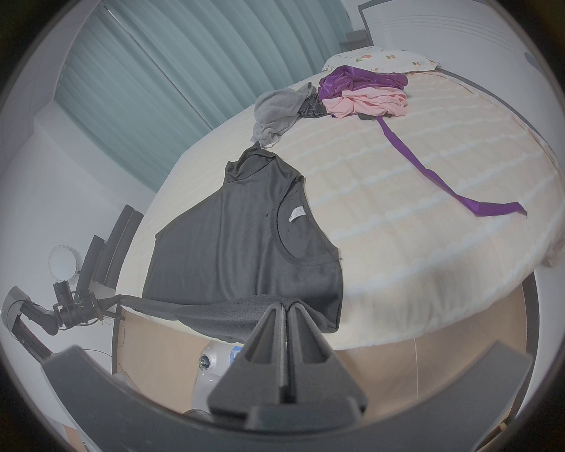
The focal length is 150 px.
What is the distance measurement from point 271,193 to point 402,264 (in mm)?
264

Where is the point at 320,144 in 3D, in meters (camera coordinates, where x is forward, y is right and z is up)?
(0.335, 0.093, 0.195)

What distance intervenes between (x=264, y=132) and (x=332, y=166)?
25.2cm

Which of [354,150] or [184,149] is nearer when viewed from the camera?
[354,150]

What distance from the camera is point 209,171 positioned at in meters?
0.58

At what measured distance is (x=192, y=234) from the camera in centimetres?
39.5

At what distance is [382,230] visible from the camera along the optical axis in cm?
18.4

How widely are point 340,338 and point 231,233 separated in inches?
10.68

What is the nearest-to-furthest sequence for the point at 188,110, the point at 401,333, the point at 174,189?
the point at 401,333
the point at 174,189
the point at 188,110

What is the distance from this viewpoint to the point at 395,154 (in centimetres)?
23.0

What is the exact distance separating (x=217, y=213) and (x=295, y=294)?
29.3cm

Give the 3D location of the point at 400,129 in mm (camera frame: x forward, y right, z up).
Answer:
(249, 262, 215)

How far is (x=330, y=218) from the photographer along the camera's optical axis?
23.1 cm

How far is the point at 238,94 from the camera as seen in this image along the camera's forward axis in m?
1.16

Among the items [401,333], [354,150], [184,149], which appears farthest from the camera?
[184,149]

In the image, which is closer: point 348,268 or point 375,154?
point 348,268

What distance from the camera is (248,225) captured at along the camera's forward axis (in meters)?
0.30

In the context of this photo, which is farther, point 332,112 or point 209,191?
point 209,191

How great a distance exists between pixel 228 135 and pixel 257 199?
668mm

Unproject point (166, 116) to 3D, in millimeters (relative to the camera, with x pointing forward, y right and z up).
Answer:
(1199, -1278, 1216)

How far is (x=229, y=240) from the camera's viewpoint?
0.31 m

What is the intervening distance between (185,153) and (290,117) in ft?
4.27

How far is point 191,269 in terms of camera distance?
1.060ft
